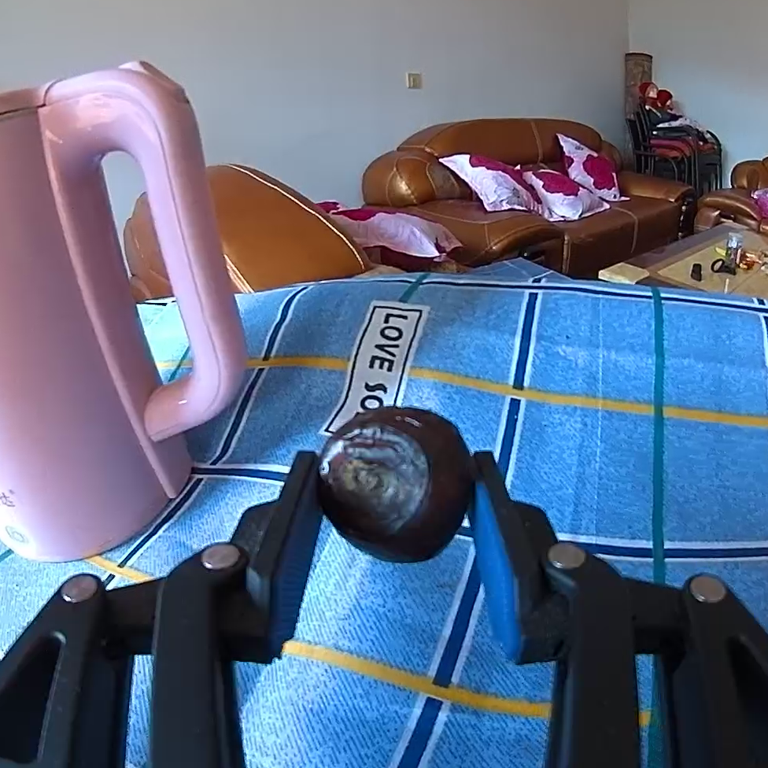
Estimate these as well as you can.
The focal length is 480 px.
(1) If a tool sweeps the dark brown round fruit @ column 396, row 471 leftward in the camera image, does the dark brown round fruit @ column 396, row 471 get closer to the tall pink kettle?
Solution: yes
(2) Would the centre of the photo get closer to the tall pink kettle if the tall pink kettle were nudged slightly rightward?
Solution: yes
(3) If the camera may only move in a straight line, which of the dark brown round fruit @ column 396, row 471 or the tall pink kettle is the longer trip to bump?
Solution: the tall pink kettle
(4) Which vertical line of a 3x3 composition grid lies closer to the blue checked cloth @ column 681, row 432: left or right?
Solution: right
